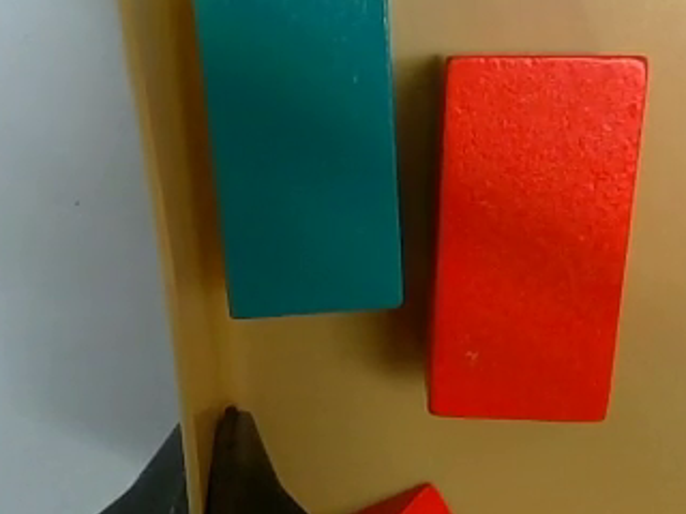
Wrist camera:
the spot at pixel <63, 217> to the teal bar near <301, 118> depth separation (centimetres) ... 2.9
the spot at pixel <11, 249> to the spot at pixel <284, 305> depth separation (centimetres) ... 2.4
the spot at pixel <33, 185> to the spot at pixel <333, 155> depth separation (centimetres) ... 2.7
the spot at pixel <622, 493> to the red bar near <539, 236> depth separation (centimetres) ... 3.5
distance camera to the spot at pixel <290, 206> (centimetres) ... 12.4
